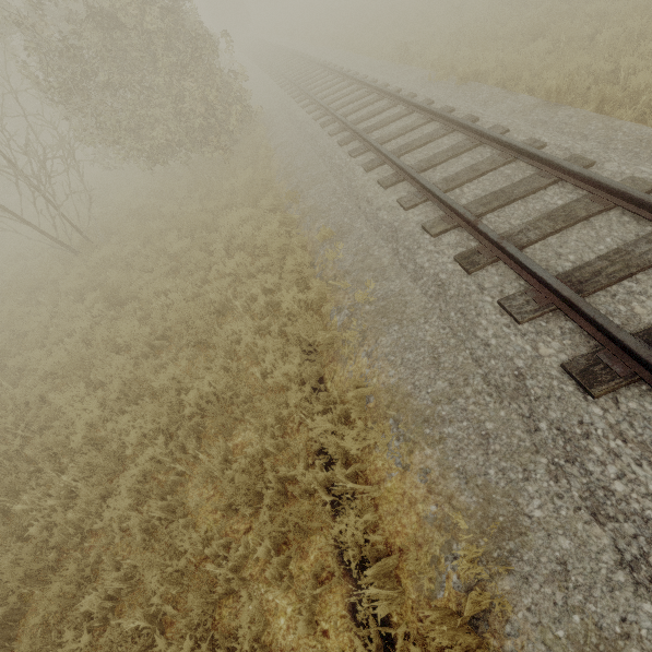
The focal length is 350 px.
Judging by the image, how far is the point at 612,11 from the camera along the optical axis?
9454 millimetres

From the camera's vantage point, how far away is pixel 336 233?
6.39m

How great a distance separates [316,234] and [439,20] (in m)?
15.0

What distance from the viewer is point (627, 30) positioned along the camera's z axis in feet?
26.3

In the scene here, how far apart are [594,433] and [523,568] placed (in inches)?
46.6

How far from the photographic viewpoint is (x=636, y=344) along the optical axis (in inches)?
111

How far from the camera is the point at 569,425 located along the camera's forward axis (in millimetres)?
2847

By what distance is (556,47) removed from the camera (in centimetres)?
963

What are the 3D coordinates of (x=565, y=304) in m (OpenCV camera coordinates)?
(2.44, -0.22, 3.49)

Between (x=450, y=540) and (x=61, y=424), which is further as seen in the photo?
(x=61, y=424)

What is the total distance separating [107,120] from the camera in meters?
9.72

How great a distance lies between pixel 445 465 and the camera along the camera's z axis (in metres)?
3.13

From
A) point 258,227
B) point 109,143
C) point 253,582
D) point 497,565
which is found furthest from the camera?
point 109,143

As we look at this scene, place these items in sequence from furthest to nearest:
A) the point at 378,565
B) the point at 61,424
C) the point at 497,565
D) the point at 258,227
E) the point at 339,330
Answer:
1. the point at 258,227
2. the point at 61,424
3. the point at 339,330
4. the point at 378,565
5. the point at 497,565

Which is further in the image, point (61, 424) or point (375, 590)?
point (61, 424)

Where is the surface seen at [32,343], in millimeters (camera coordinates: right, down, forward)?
(-6648, 403, 8117)

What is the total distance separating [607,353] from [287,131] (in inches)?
455

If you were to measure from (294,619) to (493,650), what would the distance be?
174 centimetres

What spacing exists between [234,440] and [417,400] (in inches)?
103

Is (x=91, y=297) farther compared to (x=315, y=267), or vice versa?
(x=91, y=297)

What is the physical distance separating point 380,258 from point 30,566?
241 inches

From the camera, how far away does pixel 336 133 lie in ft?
30.9
